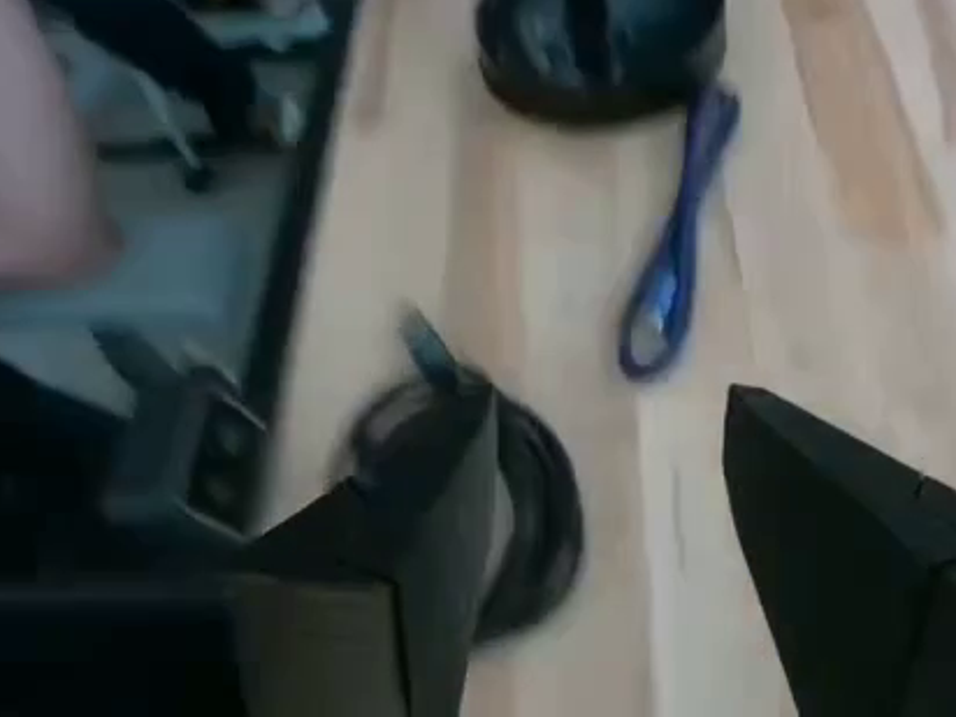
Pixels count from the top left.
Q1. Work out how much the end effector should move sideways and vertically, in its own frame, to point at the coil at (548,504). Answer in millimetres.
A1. left: 12 mm, then down: 102 mm

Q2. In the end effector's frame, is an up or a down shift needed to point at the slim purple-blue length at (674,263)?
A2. down

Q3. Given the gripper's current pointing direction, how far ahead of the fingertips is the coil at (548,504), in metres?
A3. 0.120 m

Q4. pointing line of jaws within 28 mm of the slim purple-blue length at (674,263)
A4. no

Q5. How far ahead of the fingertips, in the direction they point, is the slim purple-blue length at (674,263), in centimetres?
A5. 19.3 cm

